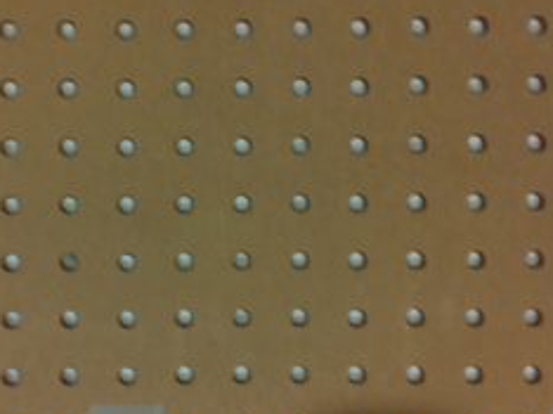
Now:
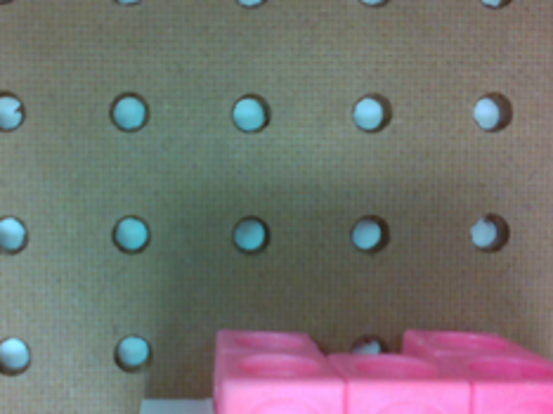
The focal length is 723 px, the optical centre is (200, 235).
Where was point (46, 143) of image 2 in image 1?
[258, 388]
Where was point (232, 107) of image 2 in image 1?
[344, 371]
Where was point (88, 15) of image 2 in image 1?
[278, 330]
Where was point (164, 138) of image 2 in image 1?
[312, 386]
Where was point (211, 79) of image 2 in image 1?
[334, 359]
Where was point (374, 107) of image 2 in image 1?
[411, 370]
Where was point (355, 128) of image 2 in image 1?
[403, 381]
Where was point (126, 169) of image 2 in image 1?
[295, 400]
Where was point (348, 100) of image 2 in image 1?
[399, 368]
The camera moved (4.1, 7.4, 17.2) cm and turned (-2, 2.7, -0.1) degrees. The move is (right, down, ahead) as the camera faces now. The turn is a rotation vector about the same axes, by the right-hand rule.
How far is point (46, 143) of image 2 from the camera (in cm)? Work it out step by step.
Match in image 1: (258, 388)
Lens distortion: small
With the camera's turn undone = (258, 388) rotated by (2, -2.7, 0.1) degrees = (223, 362)
Shift in y = 362 - 143 = 219 px
Pixels from centre = 362 - 235 = 127 px
Depth = (focal length * move down - pixels from centre * move ahead) / shift = (723 * 7.4 - 127 * 17.2) / 219 = (5350.2 - 2184.4) / 219 = 3165.8 / 219 = 14.5 cm
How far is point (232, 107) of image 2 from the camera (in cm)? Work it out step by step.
Match in image 1: (344, 371)
Lens distortion: small
With the camera's turn undone = (344, 371) rotated by (2, -2.7, 0.1) degrees = (308, 344)
Shift in y = 344 - 107 = 237 px
Pixels from centre = 344 - 235 = 109 px
Depth = (focal length * move down - pixels from centre * move ahead) / shift = (723 * 7.4 - 109 * 17.2) / 237 = (5350.2 - 1874.8) / 237 = 3475.4 / 237 = 14.7 cm
